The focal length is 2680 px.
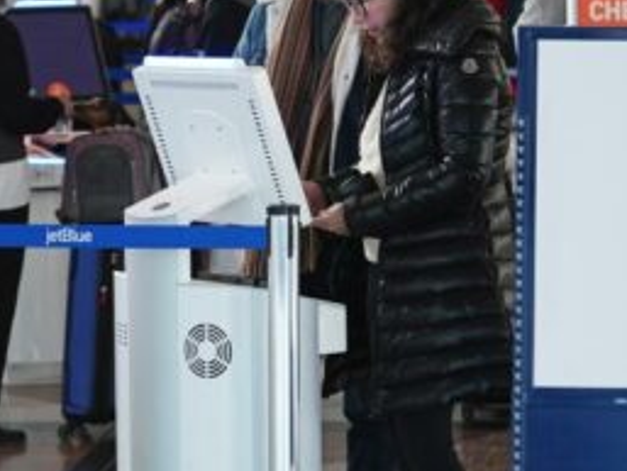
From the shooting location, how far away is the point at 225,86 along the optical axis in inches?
186

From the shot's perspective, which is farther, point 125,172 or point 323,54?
point 125,172

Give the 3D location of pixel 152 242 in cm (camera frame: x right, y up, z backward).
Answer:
(-29, -1, -482)

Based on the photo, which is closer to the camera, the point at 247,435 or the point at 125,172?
the point at 247,435

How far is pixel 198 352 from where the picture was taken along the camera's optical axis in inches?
193

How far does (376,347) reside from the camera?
16.4ft

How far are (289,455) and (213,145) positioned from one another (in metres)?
0.58

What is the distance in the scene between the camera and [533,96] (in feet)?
14.7

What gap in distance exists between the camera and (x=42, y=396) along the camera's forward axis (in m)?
8.57

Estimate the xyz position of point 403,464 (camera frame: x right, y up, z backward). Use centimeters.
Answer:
(17, -43, -506)

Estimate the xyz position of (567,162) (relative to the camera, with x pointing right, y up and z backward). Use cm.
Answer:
(43, 12, -449)

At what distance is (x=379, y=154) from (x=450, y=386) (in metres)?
0.46

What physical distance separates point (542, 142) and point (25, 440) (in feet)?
11.8

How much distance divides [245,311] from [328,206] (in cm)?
29

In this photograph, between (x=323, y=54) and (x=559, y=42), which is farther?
(x=323, y=54)

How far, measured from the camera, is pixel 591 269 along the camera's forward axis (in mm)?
4488

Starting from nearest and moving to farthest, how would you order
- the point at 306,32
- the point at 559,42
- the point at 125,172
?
the point at 559,42
the point at 306,32
the point at 125,172

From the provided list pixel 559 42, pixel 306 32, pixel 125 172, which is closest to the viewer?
pixel 559 42

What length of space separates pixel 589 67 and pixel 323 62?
1.23 metres

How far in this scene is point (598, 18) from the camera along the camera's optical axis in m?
5.72

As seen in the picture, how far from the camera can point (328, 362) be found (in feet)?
17.8

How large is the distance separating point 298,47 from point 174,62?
837mm

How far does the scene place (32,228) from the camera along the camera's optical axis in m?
5.14
